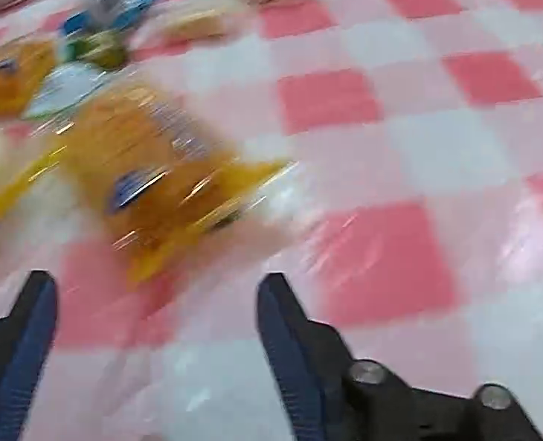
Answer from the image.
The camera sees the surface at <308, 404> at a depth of 0.08 metres.
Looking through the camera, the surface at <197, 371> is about 0.15 metres away.
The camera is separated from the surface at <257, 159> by 0.22 metres.
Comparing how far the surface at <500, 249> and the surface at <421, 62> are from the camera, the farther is the surface at <421, 62>.
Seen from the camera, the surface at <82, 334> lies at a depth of 0.17 metres.
